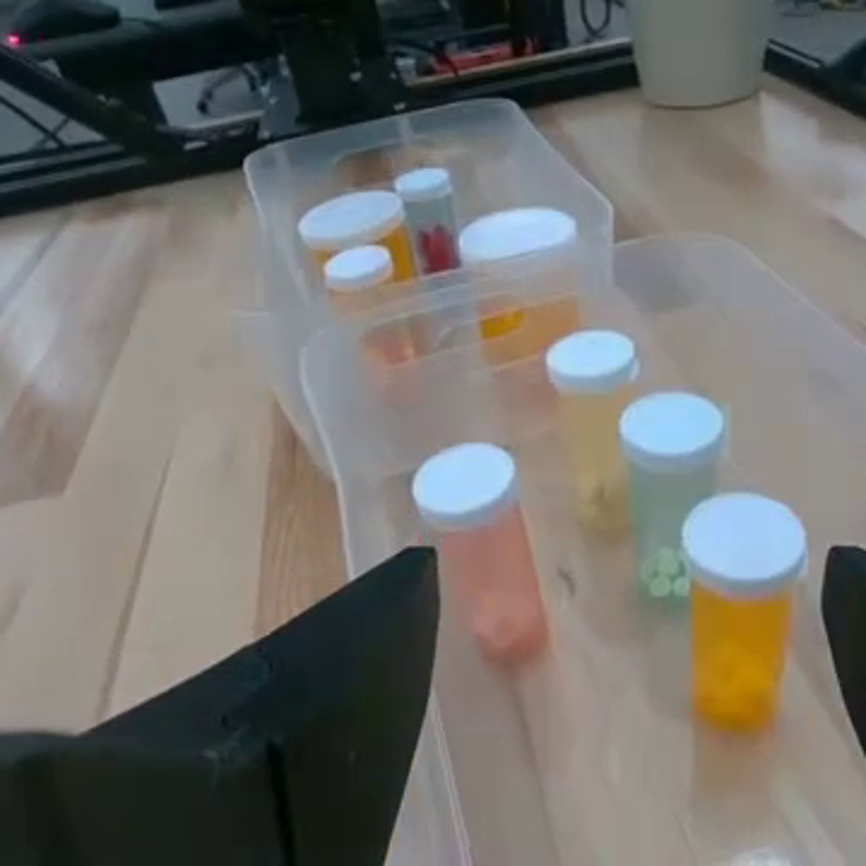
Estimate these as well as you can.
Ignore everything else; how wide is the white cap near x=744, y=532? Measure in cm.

About 2.7 centimetres.

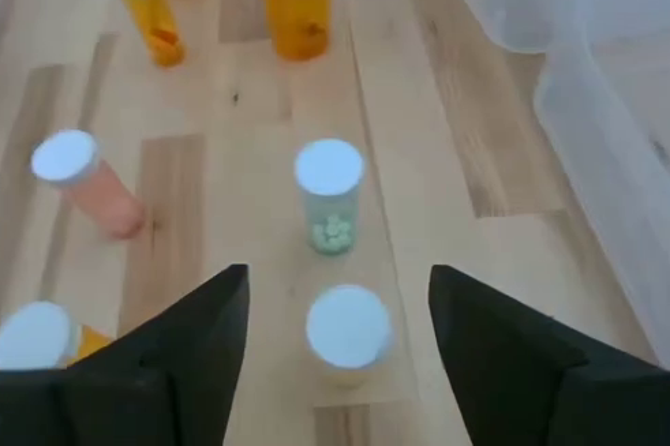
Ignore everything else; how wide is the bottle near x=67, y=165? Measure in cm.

About 2.4 centimetres.

